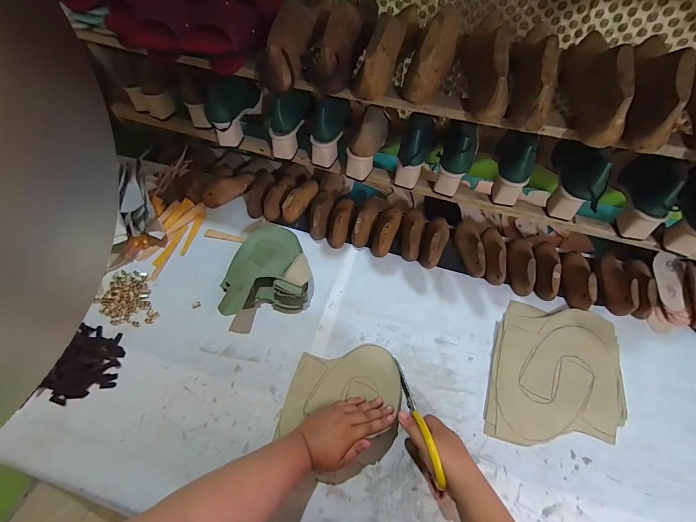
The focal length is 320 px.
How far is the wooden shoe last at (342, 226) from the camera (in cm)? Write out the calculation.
Edges: (345, 197), (333, 248)
Physical span ≈ 12.1 cm
Span in the image = √((345 - 333)² + (248 - 197)²) = 52 px
Depth = focal length · physical span / span in the image = 320 · 12.1 / 52 = 74.5 cm
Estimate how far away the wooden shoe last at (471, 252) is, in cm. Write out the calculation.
Edges: (462, 220), (478, 278)
Physical span ≈ 13.0 cm
Span in the image = √((478 - 462)² + (278 - 220)²) = 60 px
Depth = focal length · physical span / span in the image = 320 · 13.0 / 60 = 69.3 cm
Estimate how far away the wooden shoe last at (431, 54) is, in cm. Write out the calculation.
Edges: (452, 5), (414, 103)
Physical span ≈ 17.1 cm
Span in the image = √((452 - 414)² + (103 - 5)²) = 105 px
Depth = focal length · physical span / span in the image = 320 · 17.1 / 105 = 52.1 cm
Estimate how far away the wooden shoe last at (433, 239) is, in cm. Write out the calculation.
Edges: (440, 217), (428, 268)
Physical span ≈ 11.7 cm
Span in the image = √((440 - 428)² + (268 - 217)²) = 52 px
Depth = focal length · physical span / span in the image = 320 · 11.7 / 52 = 72.0 cm
